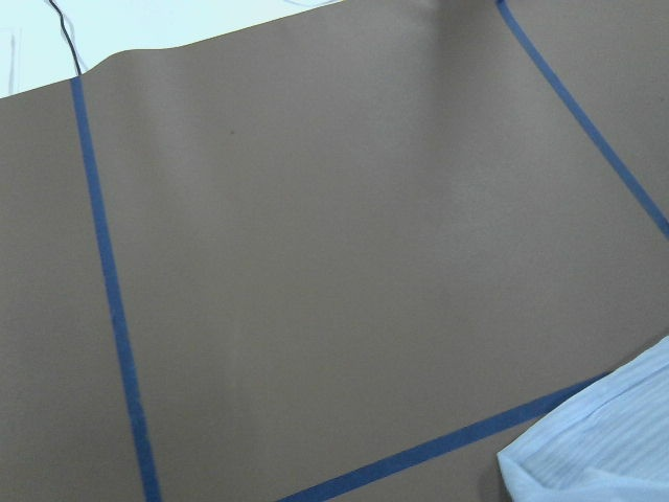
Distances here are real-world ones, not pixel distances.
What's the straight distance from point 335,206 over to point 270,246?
6.1 centimeters
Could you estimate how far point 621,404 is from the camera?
31.6 centimeters
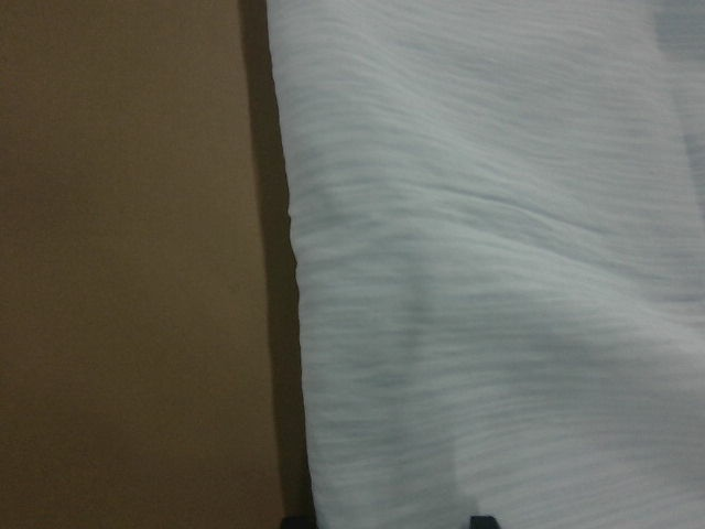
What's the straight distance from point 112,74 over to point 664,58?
21.6 centimeters
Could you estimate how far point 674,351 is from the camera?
16.4 centimeters
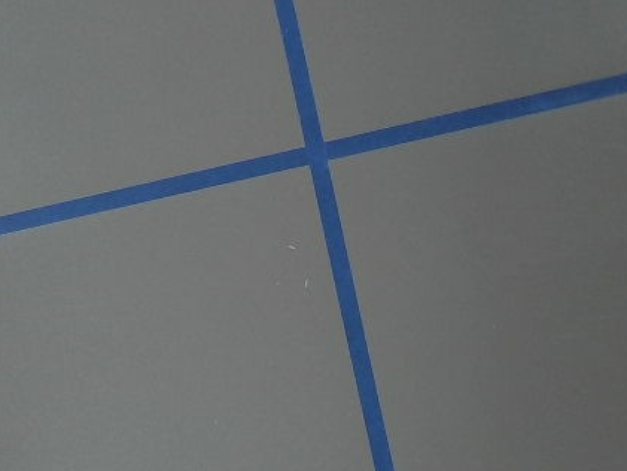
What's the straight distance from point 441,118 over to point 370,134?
3.8 centimeters
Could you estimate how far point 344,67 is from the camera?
38.1 centimeters
